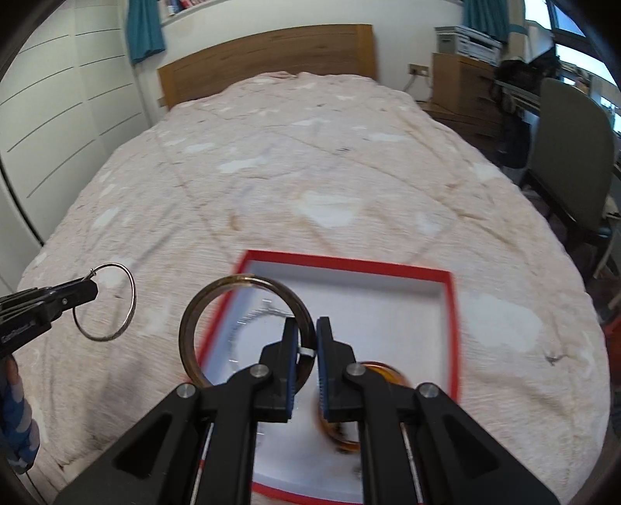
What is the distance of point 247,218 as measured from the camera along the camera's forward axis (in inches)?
12.76

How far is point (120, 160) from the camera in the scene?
30.05 inches

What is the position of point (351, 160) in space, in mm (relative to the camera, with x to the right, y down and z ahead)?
(87, -199, 432)

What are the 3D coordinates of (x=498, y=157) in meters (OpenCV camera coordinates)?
(1.195, -0.653, 1.020)

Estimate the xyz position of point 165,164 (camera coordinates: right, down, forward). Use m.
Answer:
(-0.419, -0.289, 0.575)

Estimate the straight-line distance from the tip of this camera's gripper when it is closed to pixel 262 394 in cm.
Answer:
6.2

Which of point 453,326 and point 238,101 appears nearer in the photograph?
point 453,326

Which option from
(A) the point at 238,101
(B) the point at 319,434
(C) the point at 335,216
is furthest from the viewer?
(A) the point at 238,101

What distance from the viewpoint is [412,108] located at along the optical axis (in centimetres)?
66.4

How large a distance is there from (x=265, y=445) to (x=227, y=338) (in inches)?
4.19

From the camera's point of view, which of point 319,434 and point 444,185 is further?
point 444,185

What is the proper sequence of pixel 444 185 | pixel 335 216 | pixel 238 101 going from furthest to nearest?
1. pixel 238 101
2. pixel 444 185
3. pixel 335 216

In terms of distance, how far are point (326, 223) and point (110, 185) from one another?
2.593 feet

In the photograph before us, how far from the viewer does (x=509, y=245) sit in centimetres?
23.9

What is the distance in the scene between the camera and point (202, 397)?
66 mm

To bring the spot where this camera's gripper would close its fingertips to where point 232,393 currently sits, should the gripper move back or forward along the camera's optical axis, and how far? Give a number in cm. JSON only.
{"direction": "back", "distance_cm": 6.4}

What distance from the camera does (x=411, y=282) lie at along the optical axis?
211 mm

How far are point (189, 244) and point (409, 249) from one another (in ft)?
0.95

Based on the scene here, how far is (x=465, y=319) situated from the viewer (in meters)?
0.19

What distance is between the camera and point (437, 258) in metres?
0.25

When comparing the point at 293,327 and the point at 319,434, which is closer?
the point at 293,327

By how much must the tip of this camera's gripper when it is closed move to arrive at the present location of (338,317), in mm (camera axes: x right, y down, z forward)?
(28, 15, 90)

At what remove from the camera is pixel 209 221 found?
0.34m

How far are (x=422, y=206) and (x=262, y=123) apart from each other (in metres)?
0.62

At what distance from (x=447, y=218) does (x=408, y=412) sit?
301mm

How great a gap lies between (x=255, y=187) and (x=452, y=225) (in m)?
0.32

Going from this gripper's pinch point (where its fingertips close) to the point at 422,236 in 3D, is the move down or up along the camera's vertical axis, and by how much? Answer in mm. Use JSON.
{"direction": "up", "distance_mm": 69}
